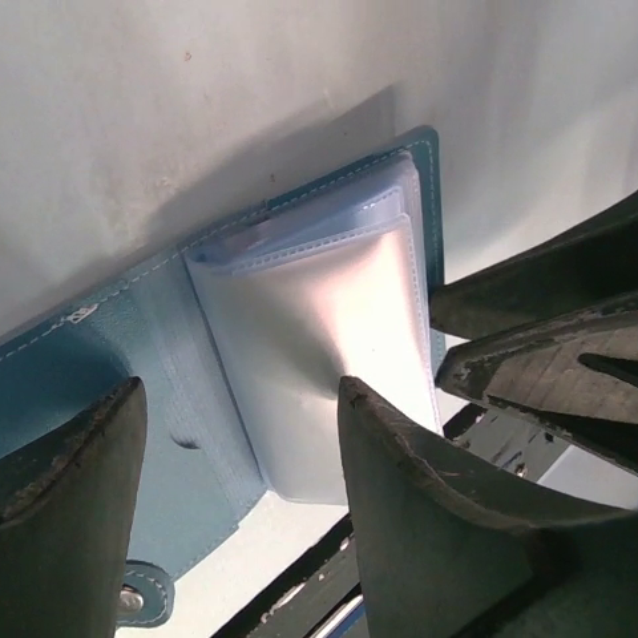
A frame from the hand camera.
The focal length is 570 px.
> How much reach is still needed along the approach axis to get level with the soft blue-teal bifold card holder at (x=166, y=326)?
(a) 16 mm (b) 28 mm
a
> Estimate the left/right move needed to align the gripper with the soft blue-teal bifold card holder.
20 mm to the left.
